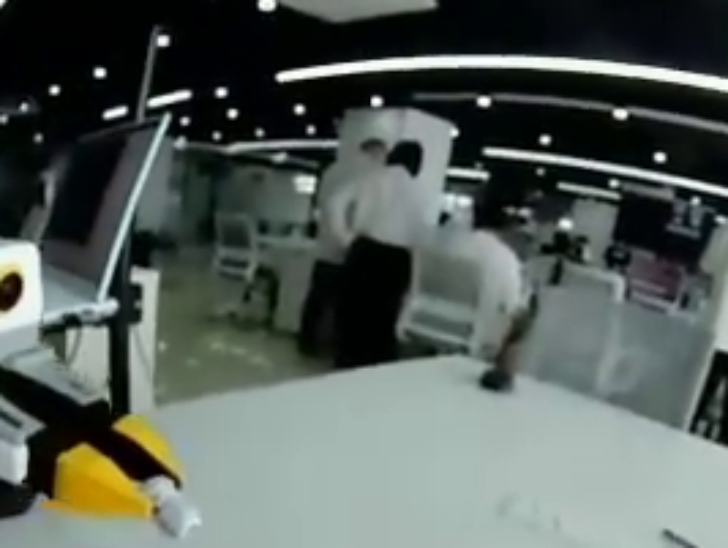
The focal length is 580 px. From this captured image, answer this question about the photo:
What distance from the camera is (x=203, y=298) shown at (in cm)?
489.7

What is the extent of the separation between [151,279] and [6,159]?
323.4 cm

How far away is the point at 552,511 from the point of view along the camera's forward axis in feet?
1.90

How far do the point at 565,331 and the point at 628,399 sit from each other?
0.22 metres

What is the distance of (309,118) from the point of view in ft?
18.29

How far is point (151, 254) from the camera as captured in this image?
5.11m

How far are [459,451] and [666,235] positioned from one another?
306.8 cm

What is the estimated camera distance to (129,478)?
25.8 cm

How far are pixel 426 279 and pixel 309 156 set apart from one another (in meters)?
2.73

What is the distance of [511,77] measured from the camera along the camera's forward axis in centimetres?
509.5

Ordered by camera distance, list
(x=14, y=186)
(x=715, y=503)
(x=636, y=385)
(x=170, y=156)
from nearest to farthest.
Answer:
(x=715, y=503) → (x=636, y=385) → (x=14, y=186) → (x=170, y=156)

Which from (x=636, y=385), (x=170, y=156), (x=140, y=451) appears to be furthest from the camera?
(x=170, y=156)

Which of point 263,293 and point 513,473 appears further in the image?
point 263,293

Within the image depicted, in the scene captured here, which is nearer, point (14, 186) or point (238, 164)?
point (14, 186)

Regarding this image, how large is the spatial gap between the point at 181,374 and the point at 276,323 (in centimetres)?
143.2

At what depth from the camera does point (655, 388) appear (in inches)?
43.84

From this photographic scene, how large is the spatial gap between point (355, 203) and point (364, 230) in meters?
0.17

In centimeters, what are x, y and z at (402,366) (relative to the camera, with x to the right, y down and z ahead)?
(7.7, 18.5, 114.6)

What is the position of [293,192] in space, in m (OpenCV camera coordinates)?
(-0.657, -0.788, 5.402)

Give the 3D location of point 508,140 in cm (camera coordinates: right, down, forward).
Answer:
(142.3, -142.0, 570.6)

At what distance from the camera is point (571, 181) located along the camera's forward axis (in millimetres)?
5586

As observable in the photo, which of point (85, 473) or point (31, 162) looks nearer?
point (85, 473)

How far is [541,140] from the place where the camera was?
5623 mm
